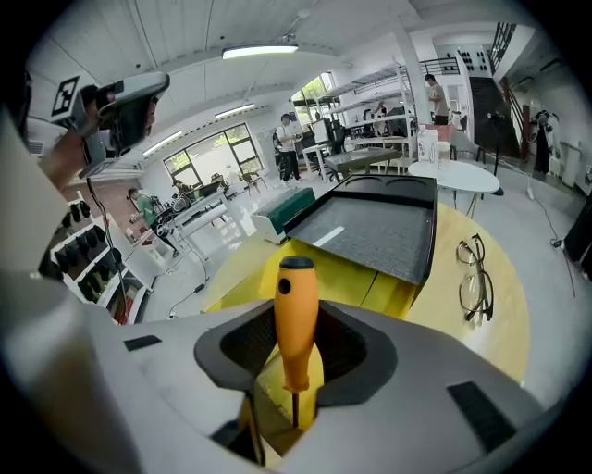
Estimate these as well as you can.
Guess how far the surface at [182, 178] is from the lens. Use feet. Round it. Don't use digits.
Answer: Sixteen feet
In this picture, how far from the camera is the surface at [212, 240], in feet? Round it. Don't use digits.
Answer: Eight feet
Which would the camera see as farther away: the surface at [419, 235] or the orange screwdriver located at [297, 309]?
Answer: The surface at [419, 235]
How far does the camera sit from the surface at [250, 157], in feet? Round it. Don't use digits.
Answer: Eighteen feet
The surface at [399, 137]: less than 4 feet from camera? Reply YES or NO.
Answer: NO
